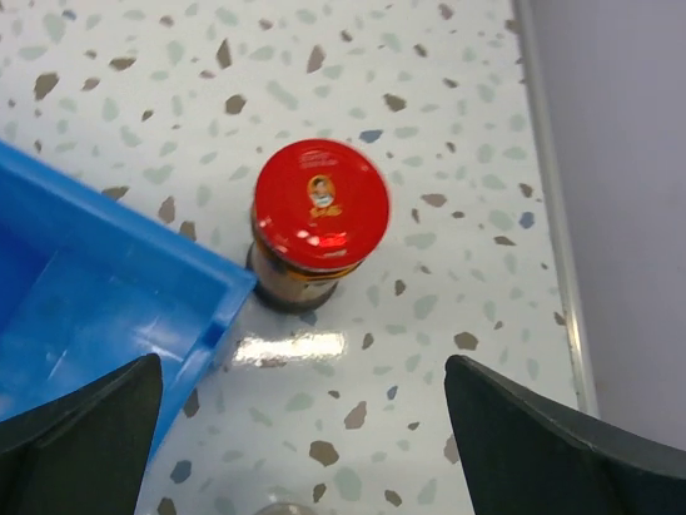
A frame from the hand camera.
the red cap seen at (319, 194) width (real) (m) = 0.06
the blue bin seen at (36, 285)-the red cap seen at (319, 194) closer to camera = red cap
